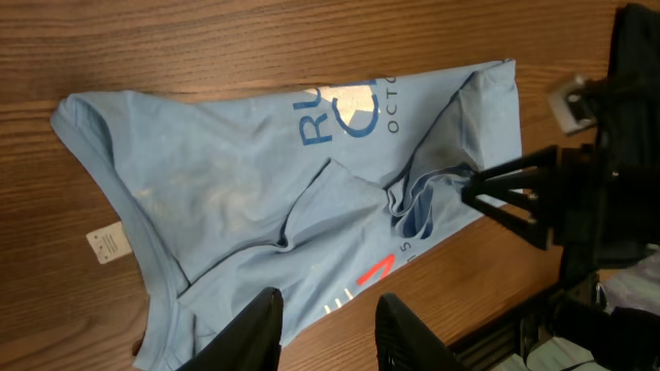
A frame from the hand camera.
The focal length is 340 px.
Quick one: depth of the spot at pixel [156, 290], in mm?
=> 274 mm
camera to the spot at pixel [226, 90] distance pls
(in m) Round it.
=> 0.28 m
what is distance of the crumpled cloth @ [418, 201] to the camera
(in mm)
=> 370 mm
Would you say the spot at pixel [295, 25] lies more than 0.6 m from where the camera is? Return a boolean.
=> false
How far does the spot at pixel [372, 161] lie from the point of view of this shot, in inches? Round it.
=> 14 in
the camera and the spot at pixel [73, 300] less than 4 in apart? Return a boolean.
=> false
